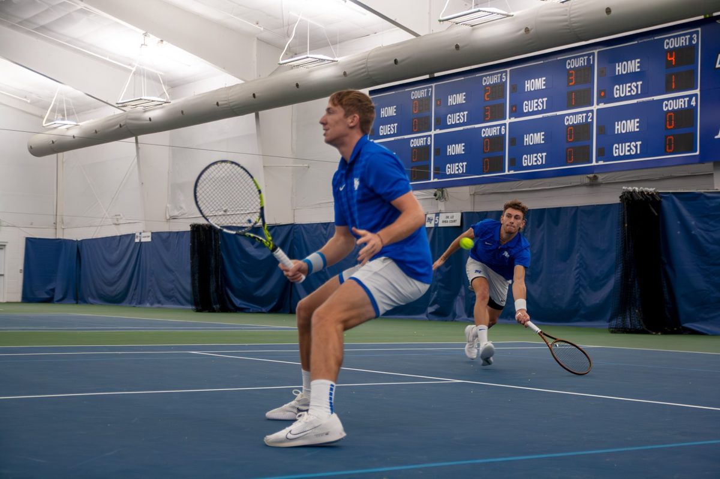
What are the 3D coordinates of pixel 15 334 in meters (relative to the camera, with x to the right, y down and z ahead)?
(-4.71, 1.30, 11.41)

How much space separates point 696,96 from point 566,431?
9924 millimetres

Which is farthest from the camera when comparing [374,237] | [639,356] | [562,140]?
[562,140]

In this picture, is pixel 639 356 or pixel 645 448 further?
pixel 639 356

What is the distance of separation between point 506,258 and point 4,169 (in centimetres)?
2552

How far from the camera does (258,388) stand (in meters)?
5.62

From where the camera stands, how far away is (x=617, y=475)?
10.1 feet

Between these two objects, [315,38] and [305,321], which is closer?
[305,321]

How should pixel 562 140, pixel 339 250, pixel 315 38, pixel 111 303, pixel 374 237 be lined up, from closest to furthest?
pixel 374 237
pixel 339 250
pixel 562 140
pixel 315 38
pixel 111 303

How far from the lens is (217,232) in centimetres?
2278

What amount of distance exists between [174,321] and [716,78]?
10565 millimetres

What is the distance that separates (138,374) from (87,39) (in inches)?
750

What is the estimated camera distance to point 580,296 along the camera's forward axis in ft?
51.4

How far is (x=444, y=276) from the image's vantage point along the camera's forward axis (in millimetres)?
18031

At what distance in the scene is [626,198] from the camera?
14.1 m

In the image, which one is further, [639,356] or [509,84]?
[509,84]

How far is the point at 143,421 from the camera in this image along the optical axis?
13.4 feet

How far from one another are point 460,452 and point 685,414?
1.89 metres

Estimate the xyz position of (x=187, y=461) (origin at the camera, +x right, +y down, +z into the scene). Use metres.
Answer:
(-0.65, 0.84, 3.17)

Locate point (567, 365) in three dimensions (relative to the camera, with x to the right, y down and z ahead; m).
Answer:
(1.88, 1.14, 7.57)

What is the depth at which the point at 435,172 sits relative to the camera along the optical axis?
53.0 ft

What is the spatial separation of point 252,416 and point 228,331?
894cm

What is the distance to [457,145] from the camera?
15.9 meters
